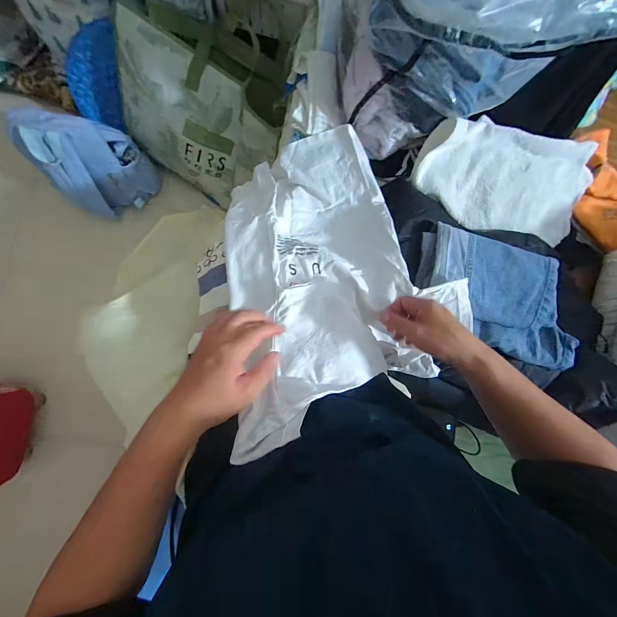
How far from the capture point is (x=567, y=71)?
46.4cm

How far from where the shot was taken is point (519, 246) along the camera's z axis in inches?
19.78

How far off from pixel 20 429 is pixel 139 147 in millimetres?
885

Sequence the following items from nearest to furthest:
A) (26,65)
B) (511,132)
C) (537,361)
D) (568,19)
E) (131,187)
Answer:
(568,19) → (537,361) → (511,132) → (131,187) → (26,65)

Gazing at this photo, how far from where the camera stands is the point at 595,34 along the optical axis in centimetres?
26.2

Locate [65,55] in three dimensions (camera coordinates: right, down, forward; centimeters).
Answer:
(-65.0, -67.5, 73.8)

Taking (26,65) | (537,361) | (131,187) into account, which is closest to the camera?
(537,361)

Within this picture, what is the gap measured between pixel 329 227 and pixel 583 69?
48.1 centimetres

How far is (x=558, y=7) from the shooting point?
246mm

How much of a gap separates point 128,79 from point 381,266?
79.1 centimetres

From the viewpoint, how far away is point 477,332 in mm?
456

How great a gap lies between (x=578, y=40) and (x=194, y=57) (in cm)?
76.0

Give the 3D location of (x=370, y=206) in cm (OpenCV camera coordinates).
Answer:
(11.7, -19.3, 52.5)

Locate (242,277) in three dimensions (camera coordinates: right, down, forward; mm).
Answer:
(-104, -49, 433)

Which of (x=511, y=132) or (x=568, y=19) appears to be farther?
(x=511, y=132)

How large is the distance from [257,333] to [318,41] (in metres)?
0.650

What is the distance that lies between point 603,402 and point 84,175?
1.237 m

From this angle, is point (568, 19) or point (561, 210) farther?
point (561, 210)

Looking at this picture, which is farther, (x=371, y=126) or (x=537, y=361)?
(x=371, y=126)

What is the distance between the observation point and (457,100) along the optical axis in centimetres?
42.3

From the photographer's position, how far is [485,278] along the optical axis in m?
0.461

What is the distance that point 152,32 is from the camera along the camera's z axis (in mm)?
626

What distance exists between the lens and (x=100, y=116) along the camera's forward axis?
872 millimetres
